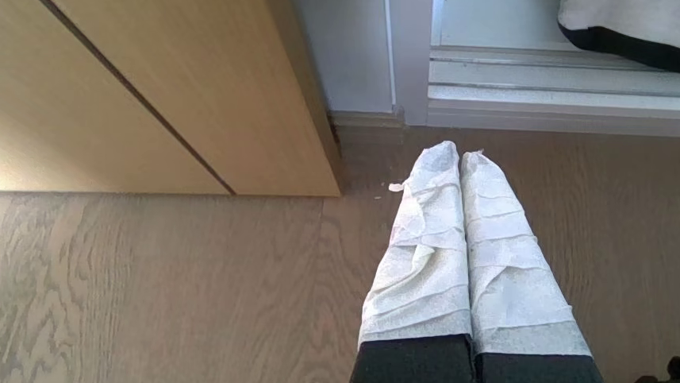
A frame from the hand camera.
[request] How much is the distance from the spot at pixel (575,296) to the wood floor at pixel (94,314) (metres)?
[reply] About 0.652 meters
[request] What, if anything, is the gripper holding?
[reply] Nothing
[request] What's the range from the camera to the spot at pixel (386,152) (metres)?
[reply] About 0.770 meters
[request] Of the spot at pixel (173,40) and the wood floor at pixel (94,314), which is a longer way from the camera?
[reply] The wood floor at pixel (94,314)
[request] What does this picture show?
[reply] A gripper with two fingers wrapped in white tape is held above a brown wood floor, near a light wooden panel and a white frame with a track, with part of a white and black object at the top right.
[request] Quick one: depth of the spot at pixel (575,296) (metres)?
[reply] About 0.669 meters
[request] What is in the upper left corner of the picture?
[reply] It is a piece of light brown wooden furniture or panelling with a dark groove running across it.
